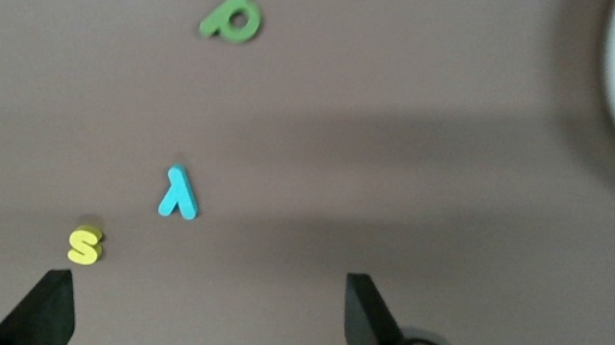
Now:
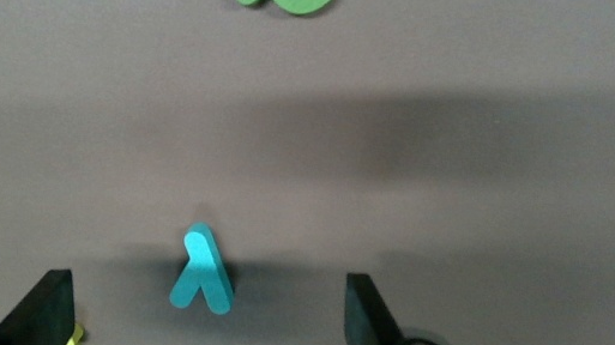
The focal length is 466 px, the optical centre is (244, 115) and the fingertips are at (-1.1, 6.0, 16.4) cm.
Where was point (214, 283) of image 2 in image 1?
[186, 200]
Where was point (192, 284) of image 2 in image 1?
[172, 200]
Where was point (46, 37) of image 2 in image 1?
[86, 51]
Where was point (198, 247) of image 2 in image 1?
[176, 178]
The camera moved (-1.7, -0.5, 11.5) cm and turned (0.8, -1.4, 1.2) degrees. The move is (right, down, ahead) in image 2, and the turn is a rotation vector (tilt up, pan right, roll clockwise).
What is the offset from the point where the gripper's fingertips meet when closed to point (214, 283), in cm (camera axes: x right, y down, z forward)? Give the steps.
Match in image 1: (186, 200)
Lens distortion: small
Corrected for the turn = (186, 200) rotated by (-0.8, 1.4, -1.2) degrees = (199, 208)
Shift in y = 208 − 283 = -75 px
Pixels from centre = 208 − 115 = 93 px
Depth = (focal length × move down − pixels from centre × move ahead) ÷ shift = (466 × (-0.5) − 93 × 11.5) ÷ (-75) = (-233 − 1069.5) ÷ (-75) = -1302.5 ÷ (-75) = 17.4 cm
Right of the camera = (x − centre x) × depth ÷ focal length = (214 − 244) × 17.4 ÷ 466 = -1.1 cm
Down from the camera = (y − centre y) × depth ÷ focal length = (283 − 115) × 17.4 ÷ 466 = 6.3 cm
Offset = (right, down, depth) − fingertips = (-1.1, 6.3, 17.4) − (-1.1, 6.0, 16.4) = (0.0, 0.3, 1.0) cm
Between the fingers? maybe
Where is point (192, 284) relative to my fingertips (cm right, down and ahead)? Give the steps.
Match in image 1: (172, 200)
Lens distortion: small
Corrected for the turn = (172, 200) rotated by (-0.8, 1.4, -1.2) degrees = (185, 208)
Shift in y = 208 − 284 = -76 px
Pixels from centre = 208 − 115 = 93 px
Depth = (focal length × move down − pixels from centre × move ahead) ÷ shift = (466 × (-0.5) − 93 × 11.5) ÷ (-76) = (-233 − 1069.5) ÷ (-76) = -1302.5 ÷ (-76) = 17.1 cm
Right of the camera = (x − centre x) × depth ÷ focal length = (192 − 244) × 17.1 ÷ 466 = -1.9 cm
Down from the camera = (y − centre y) × depth ÷ focal length = (284 − 115) × 17.1 ÷ 466 = 6.2 cm
Offset = (right, down, depth) − fingertips = (-1.9, 6.2, 17.1) − (-1.1, 6.0, 16.4) = (-0.8, 0.2, 0.7) cm
Between the fingers? maybe
